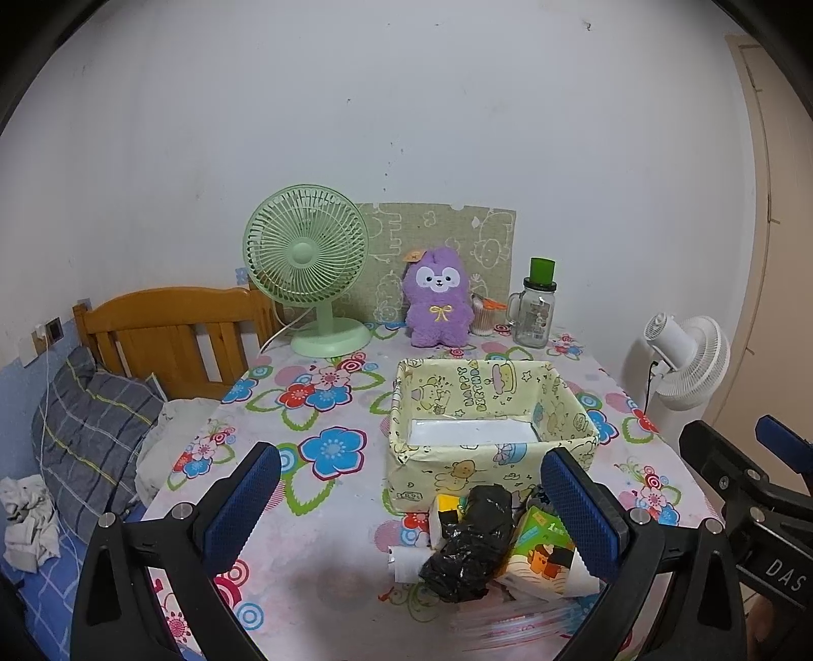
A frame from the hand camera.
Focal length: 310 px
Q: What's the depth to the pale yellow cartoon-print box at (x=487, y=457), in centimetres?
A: 24.1 cm
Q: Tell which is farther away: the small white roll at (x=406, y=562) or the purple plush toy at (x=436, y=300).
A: the purple plush toy
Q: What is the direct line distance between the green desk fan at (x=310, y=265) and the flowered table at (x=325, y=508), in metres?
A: 0.360 m
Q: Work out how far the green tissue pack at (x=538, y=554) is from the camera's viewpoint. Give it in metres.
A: 0.188 m
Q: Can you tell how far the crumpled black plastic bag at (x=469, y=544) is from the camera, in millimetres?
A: 195 mm
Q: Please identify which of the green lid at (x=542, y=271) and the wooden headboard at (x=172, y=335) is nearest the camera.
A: the green lid
